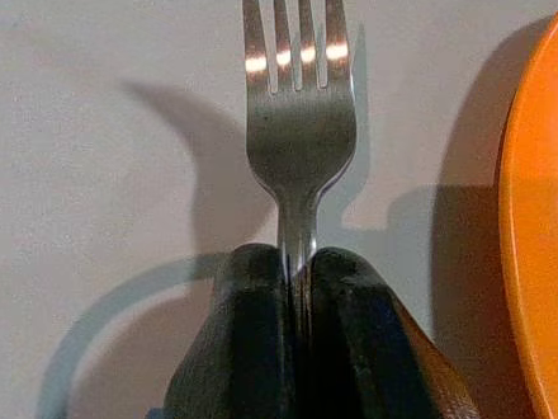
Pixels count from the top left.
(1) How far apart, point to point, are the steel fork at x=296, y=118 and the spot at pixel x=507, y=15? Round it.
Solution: 8 cm
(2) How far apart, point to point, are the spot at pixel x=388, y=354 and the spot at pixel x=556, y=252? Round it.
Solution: 7 cm
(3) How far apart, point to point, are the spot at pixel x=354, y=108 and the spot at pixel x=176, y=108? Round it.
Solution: 4 cm
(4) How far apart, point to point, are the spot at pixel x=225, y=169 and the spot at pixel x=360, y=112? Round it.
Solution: 4 cm
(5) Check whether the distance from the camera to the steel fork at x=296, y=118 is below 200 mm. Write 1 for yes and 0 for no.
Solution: 1
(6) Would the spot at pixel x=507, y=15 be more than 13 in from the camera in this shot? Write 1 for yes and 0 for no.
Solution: 0
